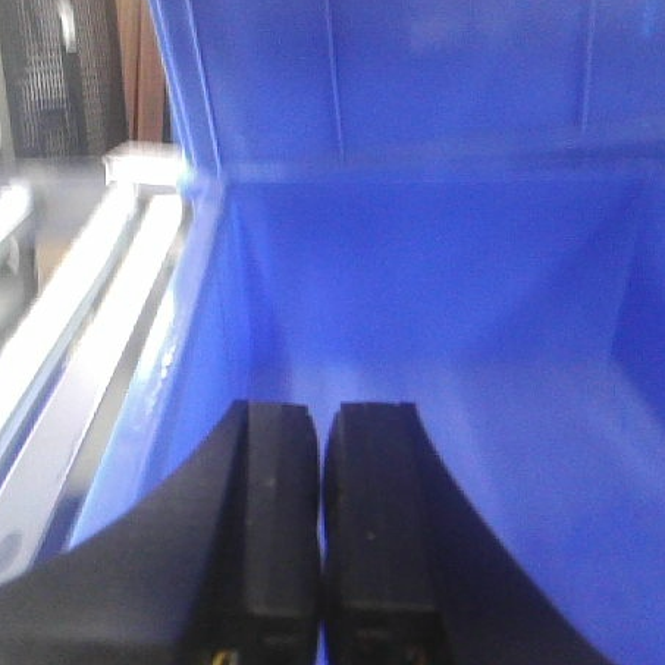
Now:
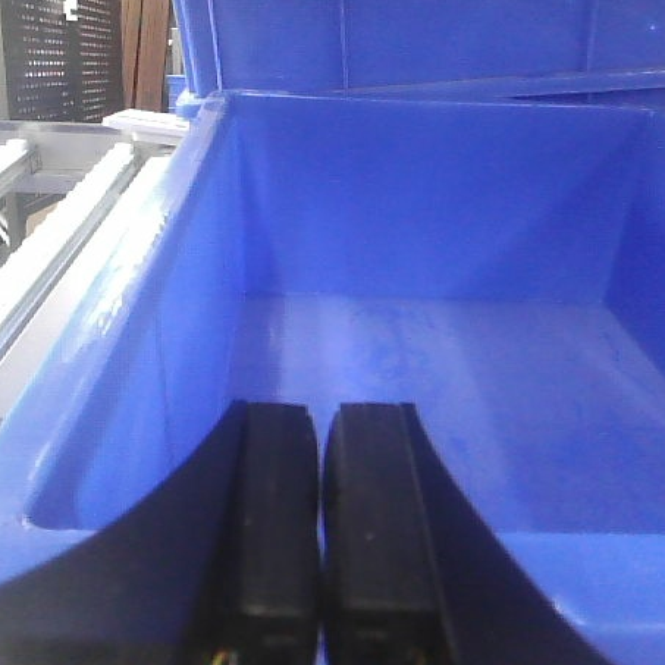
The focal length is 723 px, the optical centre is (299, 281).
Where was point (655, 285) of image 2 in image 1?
[660, 350]
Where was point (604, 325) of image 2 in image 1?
[611, 384]
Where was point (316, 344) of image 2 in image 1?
[324, 419]
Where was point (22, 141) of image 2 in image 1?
[27, 189]
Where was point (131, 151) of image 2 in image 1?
[135, 199]
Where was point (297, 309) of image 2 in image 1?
[304, 377]
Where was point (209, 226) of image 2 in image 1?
[210, 341]
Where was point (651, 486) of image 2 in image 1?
[660, 576]
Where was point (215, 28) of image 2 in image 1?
[209, 110]
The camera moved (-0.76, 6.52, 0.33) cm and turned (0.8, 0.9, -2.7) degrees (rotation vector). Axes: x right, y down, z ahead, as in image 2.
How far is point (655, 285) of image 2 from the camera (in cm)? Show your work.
In image 1: (660, 350)
Lens distortion: small
With the camera's turn undone = (660, 350) rotated by (-0.8, -0.9, 2.7) degrees = (643, 376)
Parallax in y = 376 - 285 = 91 px
Pixels from centre = 376 - 281 = 95 px
Depth = (focal length * move down - pixels from centre * move ahead) / parallax = (723 * 6.52 - 95 * 0.33) / 91 = (4713.96 - 31.35) / 91 = 4682.61 / 91 = 51.5 cm
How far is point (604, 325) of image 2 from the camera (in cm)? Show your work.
In image 1: (611, 384)
Lens distortion: small
With the camera's turn undone = (611, 384) rotated by (-0.8, -0.9, 2.7) degrees = (593, 408)
Parallax in y = 408 - 325 = 83 px
Pixels from centre = 408 - 281 = 127 px
Depth = (focal length * move down - pixels from centre * move ahead) / parallax = (723 * 6.52 - 127 * 0.33) / 83 = (4713.96 - 41.91) / 83 = 4672.05 / 83 = 56.3 cm
